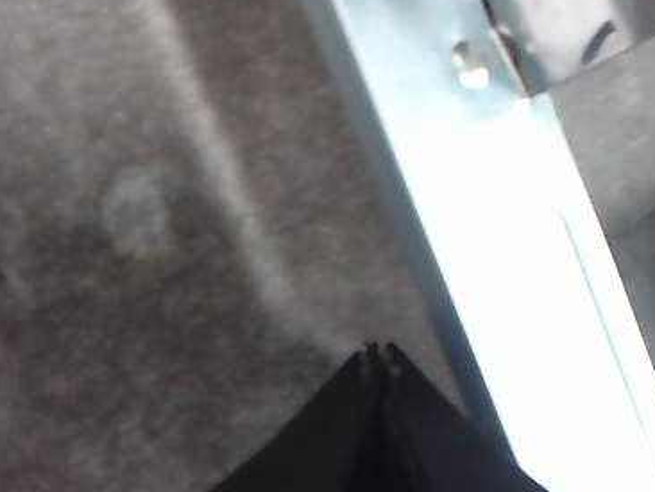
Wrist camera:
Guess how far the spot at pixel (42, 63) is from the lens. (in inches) 4.7 inches.
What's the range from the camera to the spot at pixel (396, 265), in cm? 15.4 centimetres.
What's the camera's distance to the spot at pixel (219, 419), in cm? 13.2 centimetres.
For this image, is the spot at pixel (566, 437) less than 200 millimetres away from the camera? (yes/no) Yes.
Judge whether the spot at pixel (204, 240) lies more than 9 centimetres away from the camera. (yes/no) Yes.
